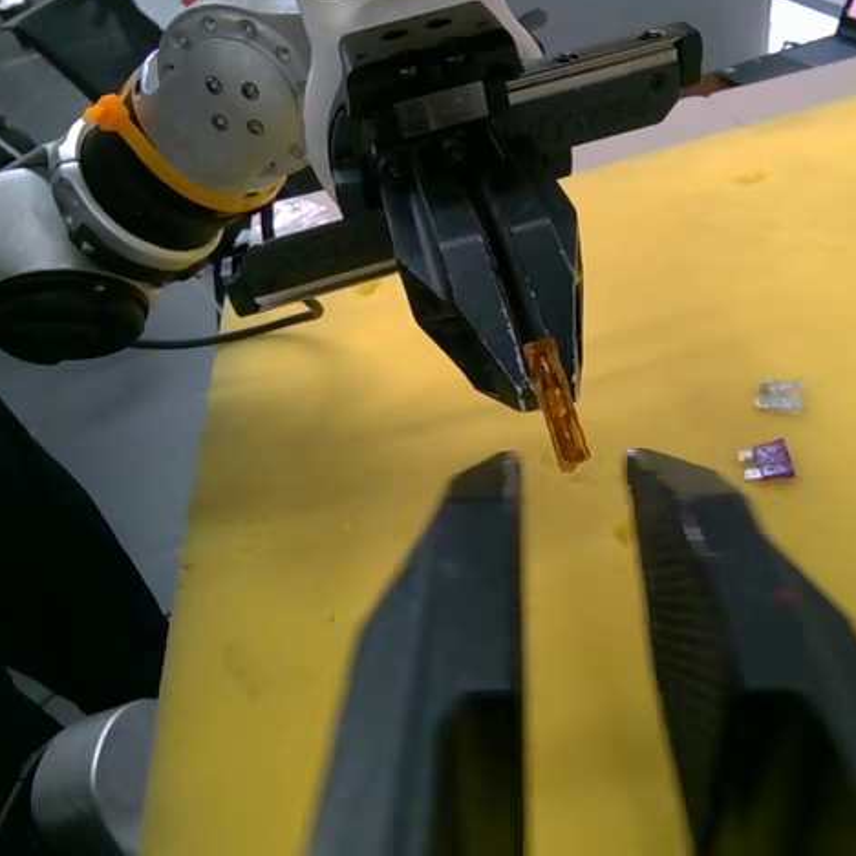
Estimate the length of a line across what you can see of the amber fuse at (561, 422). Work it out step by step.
Real span ≈ 2.1 cm
Endpoints: (536, 340), (576, 468)
Span in pixels = √((576 − 536)² + (468 − 340)²) = 134 px
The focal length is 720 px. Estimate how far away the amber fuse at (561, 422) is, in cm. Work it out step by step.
Distance from the camera = focal length × real span ÷ span in pixels = 720 × 2.1 ÷ 134 = 11.3 cm
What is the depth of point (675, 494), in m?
0.082
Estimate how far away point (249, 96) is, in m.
0.225
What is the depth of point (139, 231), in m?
0.277
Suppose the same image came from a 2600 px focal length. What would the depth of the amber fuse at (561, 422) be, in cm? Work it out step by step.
Distance from the camera = focal length × real span ÷ span in pixels = 2600 × 2.1 ÷ 134 = 40.7 cm
